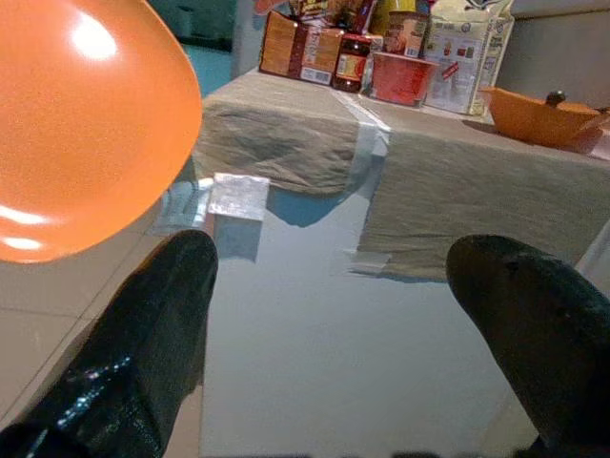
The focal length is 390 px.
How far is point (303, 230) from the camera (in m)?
0.524
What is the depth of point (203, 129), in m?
0.430
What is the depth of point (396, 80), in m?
0.703
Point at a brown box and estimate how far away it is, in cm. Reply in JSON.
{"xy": [299, 52], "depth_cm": 80.1}
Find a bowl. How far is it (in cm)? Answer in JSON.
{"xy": [524, 118], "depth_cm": 54.0}
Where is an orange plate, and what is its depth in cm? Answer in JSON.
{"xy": [100, 105], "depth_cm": 32.5}
